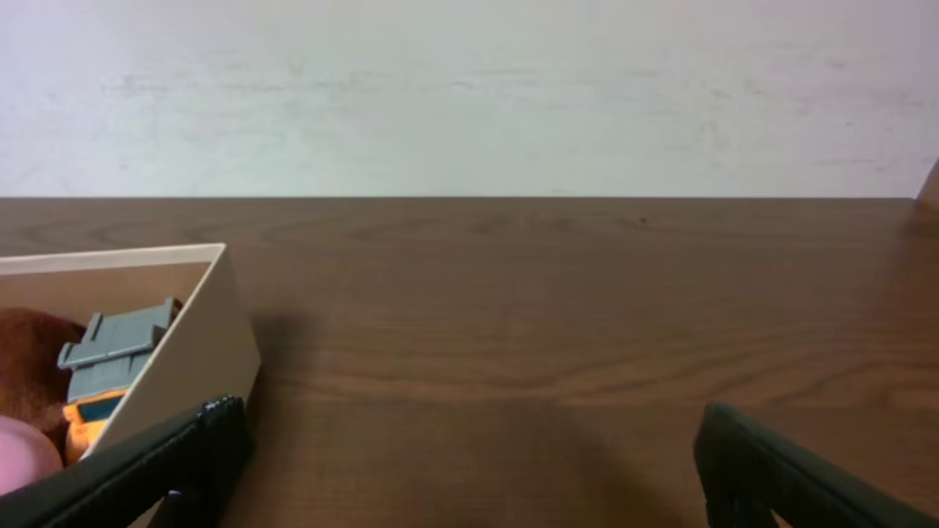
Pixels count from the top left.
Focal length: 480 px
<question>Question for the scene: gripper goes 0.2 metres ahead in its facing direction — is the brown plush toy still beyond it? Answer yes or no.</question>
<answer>No</answer>
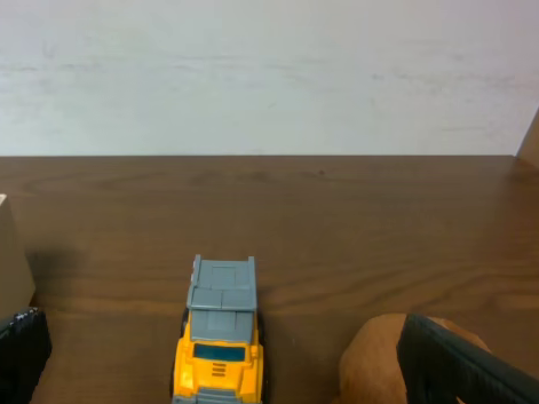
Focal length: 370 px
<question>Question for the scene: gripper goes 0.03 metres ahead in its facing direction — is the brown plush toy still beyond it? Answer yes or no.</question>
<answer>Yes</answer>
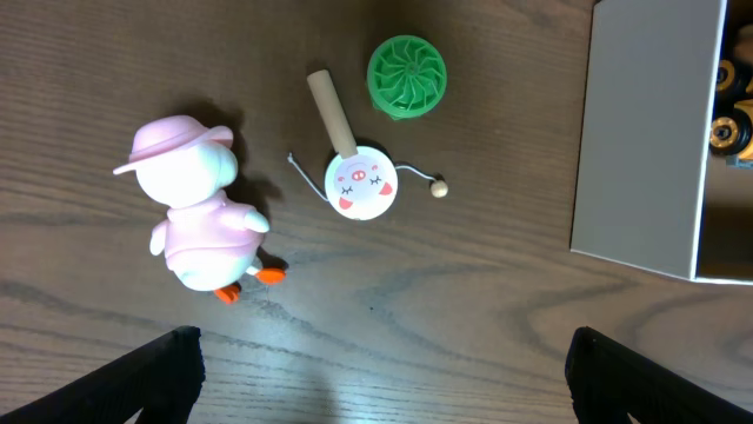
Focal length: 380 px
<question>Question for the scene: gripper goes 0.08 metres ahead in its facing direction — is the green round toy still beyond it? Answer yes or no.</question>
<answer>Yes</answer>
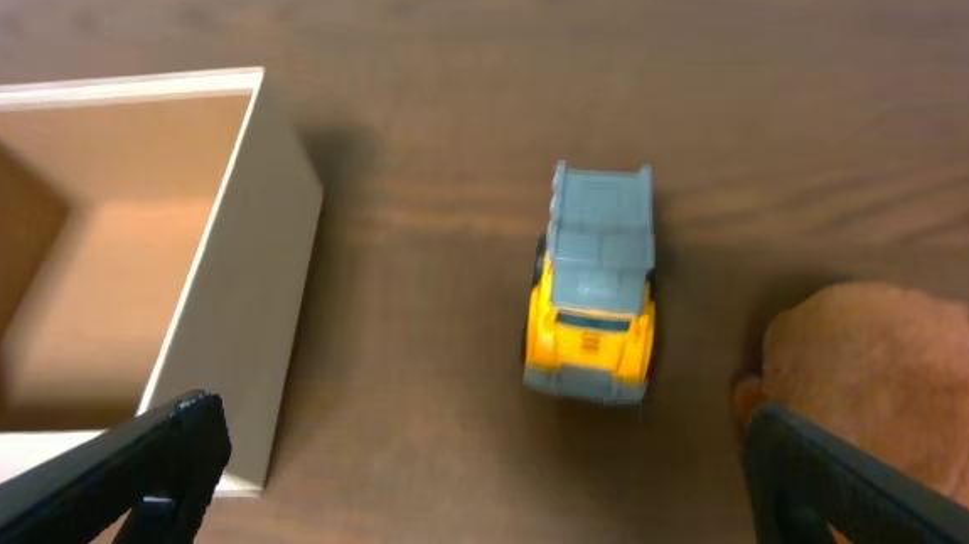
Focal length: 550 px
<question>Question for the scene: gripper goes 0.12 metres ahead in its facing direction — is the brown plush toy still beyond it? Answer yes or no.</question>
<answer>No</answer>
